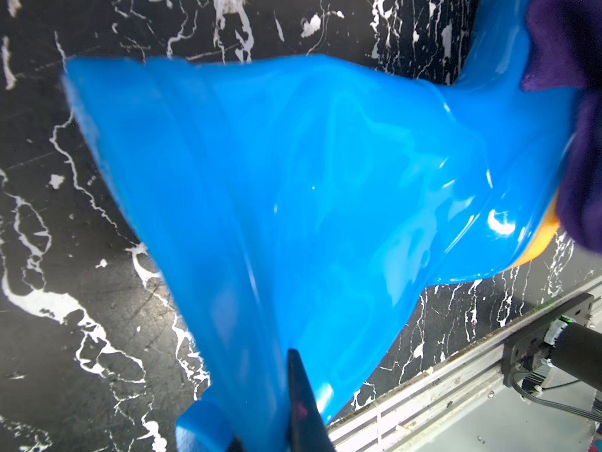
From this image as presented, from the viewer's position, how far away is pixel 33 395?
0.405 ft

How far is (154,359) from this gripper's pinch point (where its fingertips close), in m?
0.100

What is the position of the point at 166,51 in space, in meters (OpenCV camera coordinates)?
(-0.066, -0.079, 0.116)

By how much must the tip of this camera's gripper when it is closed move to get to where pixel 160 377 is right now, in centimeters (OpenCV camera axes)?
(-8.0, 3.9, 5.6)

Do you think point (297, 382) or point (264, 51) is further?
point (264, 51)

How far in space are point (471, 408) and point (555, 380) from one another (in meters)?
0.210

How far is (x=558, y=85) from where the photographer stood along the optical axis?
18.6 cm

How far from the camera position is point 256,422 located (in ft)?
0.212

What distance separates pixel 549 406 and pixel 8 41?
73.8 cm

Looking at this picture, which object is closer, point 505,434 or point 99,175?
point 99,175

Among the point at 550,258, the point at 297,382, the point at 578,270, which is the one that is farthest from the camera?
the point at 578,270

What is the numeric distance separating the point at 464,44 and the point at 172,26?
206mm

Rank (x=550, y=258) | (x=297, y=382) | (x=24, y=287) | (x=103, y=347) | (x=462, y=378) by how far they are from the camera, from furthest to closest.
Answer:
(x=550, y=258) → (x=462, y=378) → (x=103, y=347) → (x=24, y=287) → (x=297, y=382)

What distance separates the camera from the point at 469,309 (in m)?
0.292

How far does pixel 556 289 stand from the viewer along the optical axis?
377 mm

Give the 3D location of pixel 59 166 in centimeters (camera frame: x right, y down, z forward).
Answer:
(-11.2, -2.6, 10.7)

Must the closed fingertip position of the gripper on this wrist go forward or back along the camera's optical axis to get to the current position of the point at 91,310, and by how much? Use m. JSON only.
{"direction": "forward", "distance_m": 0.031}

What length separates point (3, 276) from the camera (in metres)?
0.107

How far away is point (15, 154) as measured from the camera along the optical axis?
0.099 meters

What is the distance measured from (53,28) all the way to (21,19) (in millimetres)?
10

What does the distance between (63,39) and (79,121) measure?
3.1 cm

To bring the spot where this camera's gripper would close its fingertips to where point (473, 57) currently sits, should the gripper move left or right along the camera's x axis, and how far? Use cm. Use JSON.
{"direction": "right", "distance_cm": 13.6}

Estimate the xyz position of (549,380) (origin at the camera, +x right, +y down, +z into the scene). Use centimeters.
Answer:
(38.3, 22.4, 42.9)

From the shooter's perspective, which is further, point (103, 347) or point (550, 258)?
point (550, 258)

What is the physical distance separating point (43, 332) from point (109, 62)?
0.423 ft

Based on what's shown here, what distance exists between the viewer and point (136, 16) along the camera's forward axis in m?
0.108

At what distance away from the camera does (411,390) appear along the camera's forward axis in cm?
28.1
